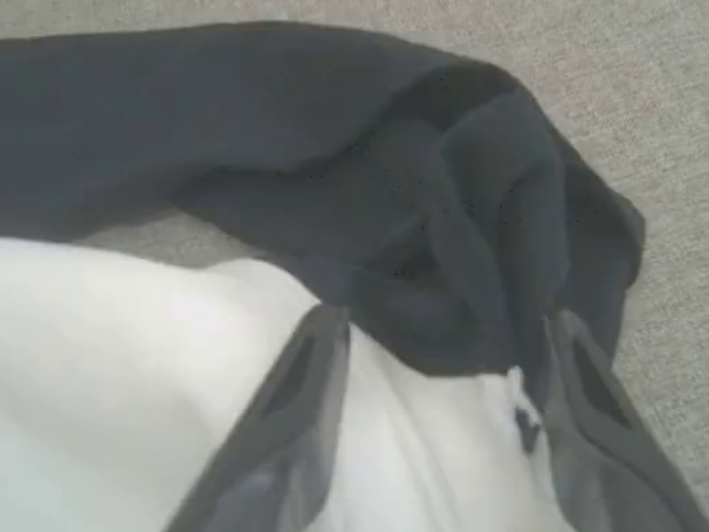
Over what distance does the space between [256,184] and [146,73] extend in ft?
0.168

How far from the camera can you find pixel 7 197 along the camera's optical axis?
198 millimetres

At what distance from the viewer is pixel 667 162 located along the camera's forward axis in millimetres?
147

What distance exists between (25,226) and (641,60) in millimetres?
167

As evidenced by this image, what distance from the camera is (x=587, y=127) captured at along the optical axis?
156mm

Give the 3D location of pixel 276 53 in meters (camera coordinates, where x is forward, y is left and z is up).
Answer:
(0.187, 0.021, 0.057)

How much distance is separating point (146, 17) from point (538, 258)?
0.501 ft

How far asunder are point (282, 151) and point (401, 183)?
0.035 metres

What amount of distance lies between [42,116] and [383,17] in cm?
10.3

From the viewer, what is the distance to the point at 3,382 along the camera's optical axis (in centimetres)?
15.3

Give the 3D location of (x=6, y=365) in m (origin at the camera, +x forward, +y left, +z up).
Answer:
(0.153, 0.074, -0.021)

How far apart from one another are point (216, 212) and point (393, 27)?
0.070 meters

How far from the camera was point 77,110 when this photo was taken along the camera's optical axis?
0.204 metres

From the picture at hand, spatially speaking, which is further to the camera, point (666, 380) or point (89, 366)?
point (89, 366)

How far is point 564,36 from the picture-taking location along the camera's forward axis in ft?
0.564

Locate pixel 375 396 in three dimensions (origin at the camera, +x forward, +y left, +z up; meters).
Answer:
(0.129, -0.004, -0.024)

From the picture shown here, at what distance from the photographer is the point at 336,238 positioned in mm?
168

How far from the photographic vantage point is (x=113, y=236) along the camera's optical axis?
0.196 meters

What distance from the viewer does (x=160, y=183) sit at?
0.189 m
